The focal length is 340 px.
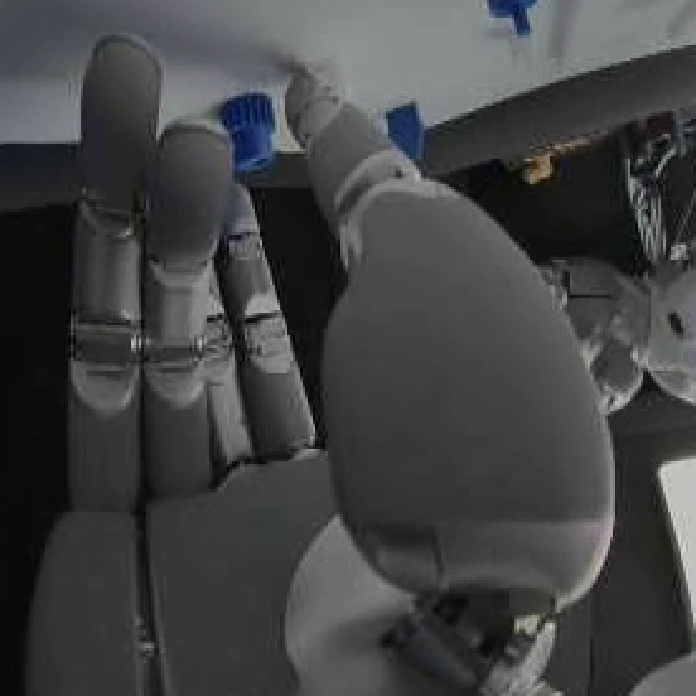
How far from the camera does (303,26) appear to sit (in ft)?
0.25

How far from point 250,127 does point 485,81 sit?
132 millimetres

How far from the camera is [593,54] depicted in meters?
0.12

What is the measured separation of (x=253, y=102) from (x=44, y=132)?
0.256 ft

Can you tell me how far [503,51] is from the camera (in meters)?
0.12

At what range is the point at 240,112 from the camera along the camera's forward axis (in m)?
0.10

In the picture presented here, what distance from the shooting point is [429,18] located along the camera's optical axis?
8.6 cm

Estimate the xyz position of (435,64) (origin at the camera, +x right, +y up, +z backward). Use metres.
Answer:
(0.040, 0.094, -0.120)

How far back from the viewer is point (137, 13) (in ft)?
0.16

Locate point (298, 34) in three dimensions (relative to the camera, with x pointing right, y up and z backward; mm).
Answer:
(-13, 73, -80)

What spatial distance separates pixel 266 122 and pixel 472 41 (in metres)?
0.09

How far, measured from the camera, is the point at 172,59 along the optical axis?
7.1 centimetres

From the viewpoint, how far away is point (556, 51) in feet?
0.38

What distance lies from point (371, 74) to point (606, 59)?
0.15 metres

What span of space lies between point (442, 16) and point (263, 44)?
59 mm

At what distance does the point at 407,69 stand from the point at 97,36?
0.12m

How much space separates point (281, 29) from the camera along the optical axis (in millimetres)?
75

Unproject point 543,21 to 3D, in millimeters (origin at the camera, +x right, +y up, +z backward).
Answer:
(80, 96, -94)
